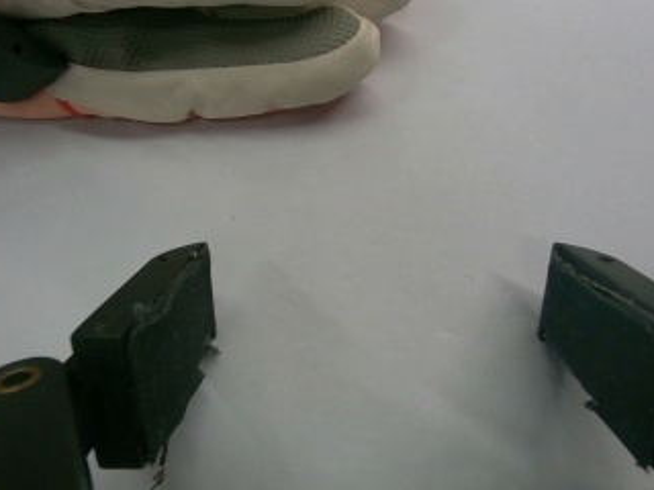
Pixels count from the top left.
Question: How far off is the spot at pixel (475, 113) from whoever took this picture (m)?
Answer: ~0.138 metres

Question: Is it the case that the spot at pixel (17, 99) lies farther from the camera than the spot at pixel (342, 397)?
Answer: Yes

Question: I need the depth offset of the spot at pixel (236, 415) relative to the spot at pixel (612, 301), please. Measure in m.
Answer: ~0.030 metres

